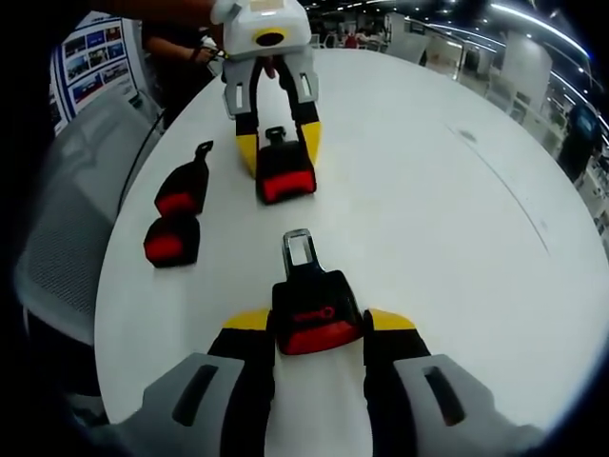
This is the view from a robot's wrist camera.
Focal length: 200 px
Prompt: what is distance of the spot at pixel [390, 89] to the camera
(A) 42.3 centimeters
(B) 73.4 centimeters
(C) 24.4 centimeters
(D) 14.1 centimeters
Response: A

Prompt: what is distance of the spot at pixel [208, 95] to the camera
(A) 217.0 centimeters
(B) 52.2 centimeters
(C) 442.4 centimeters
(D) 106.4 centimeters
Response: B

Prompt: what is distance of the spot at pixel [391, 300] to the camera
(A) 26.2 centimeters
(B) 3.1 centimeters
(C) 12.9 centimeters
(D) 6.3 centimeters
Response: C

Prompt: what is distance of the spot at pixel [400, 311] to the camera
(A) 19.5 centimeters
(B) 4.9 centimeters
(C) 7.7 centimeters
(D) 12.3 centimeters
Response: D

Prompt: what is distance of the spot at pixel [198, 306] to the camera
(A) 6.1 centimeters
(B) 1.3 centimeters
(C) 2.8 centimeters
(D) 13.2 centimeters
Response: D

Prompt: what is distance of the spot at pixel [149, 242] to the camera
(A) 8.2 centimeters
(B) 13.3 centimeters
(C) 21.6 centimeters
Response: B

